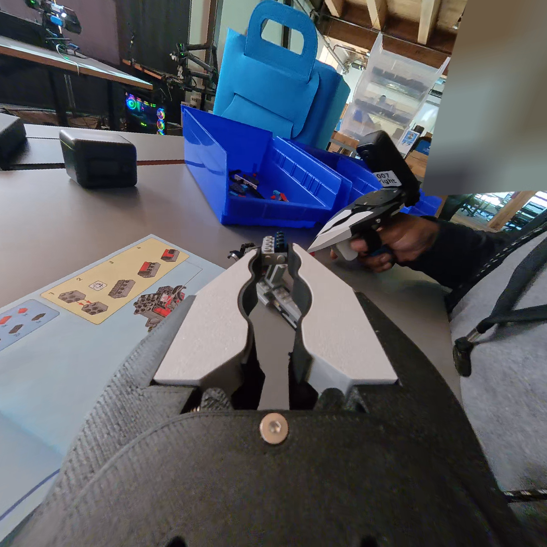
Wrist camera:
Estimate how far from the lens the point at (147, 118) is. 2856 mm
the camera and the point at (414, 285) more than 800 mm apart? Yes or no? no
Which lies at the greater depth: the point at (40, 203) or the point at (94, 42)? the point at (94, 42)
